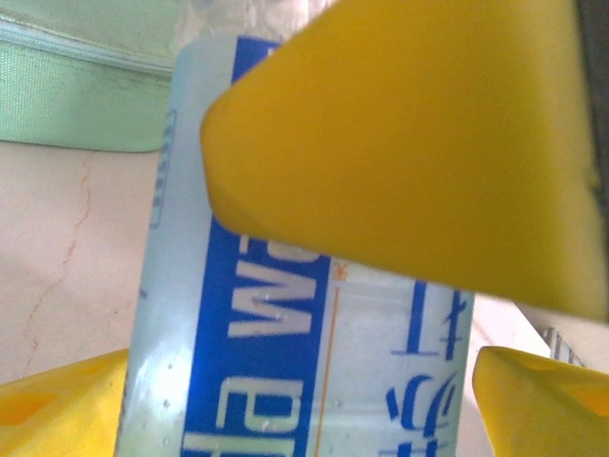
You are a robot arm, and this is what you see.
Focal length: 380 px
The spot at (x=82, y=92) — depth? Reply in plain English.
Along the camera's viewing axis, the spot at (x=82, y=92) is 23.8 centimeters out.
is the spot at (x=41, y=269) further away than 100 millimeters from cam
Yes
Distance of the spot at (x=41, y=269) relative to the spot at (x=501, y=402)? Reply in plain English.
The estimated distance from the spot at (x=41, y=269) to the spot at (x=501, y=402) is 24.4 centimeters.
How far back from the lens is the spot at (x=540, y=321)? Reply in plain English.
The camera is separated from the spot at (x=540, y=321) by 62.7 centimeters.
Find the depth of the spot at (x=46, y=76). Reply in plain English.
The spot at (x=46, y=76) appears at a camera distance of 21.9 centimeters.
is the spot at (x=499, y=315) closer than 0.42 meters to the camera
No
